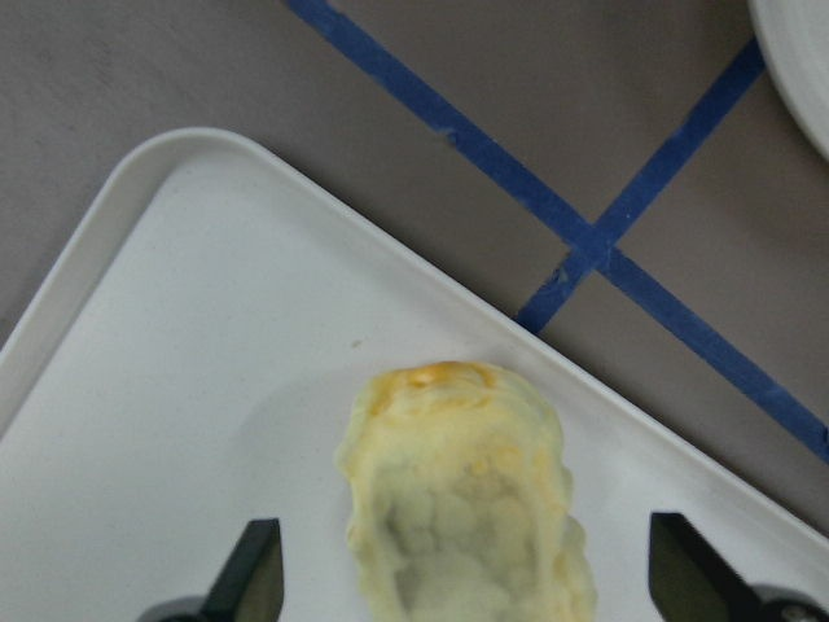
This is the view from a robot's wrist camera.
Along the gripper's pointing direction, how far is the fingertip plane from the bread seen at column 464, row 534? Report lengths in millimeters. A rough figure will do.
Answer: 6 mm
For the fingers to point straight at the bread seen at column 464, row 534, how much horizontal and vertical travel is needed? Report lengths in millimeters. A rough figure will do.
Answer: right: 1 mm and down: 5 mm
